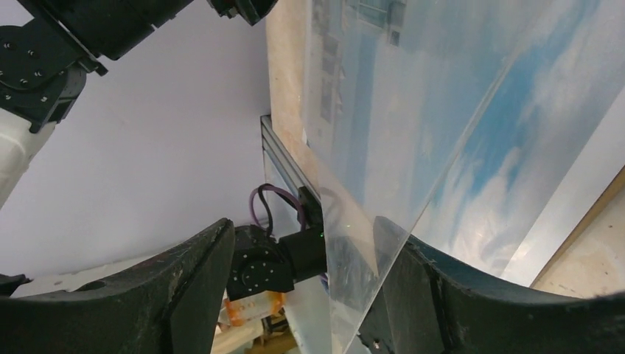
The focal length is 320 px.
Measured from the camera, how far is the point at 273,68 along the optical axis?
0.498 meters

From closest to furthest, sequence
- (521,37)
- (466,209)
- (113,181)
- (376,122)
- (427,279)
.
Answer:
1. (427,279)
2. (521,37)
3. (466,209)
4. (376,122)
5. (113,181)

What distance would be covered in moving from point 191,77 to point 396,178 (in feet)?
1.388

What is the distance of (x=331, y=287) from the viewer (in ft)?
1.413

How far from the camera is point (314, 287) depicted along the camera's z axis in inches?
22.93

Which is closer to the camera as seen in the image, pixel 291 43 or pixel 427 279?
pixel 427 279

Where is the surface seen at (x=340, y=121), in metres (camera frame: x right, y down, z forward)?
(0.027, -0.058, 0.320)

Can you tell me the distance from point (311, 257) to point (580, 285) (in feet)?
0.946

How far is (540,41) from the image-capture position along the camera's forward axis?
0.439 ft

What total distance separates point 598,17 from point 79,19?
32.8cm

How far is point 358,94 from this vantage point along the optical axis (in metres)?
0.277

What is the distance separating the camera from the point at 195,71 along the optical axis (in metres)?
0.529

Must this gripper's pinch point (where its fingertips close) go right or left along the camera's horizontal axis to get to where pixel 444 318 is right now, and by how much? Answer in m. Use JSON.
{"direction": "right", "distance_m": 0.034}

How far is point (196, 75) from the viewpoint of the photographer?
1.748ft

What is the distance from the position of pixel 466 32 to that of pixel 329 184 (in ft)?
0.813

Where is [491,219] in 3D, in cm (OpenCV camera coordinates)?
(10.1, 2.3, 17.9)

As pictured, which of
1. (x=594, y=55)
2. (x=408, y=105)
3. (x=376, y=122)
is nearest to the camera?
(x=594, y=55)

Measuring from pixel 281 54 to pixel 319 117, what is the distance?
0.139 metres

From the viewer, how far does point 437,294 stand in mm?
76

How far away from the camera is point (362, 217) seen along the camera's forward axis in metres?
0.325

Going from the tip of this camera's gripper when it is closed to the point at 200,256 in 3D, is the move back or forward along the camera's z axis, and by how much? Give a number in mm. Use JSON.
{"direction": "back", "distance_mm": 50}

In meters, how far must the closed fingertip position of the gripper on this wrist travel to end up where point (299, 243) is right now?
0.263

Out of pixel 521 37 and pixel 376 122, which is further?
pixel 376 122

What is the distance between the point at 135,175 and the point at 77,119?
0.136 metres

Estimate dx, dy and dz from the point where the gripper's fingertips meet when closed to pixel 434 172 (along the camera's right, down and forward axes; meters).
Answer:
(0.085, -0.025, 0.063)

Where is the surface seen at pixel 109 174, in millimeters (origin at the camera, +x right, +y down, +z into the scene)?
(-365, -9, 568)

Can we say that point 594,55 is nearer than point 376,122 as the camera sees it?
Yes
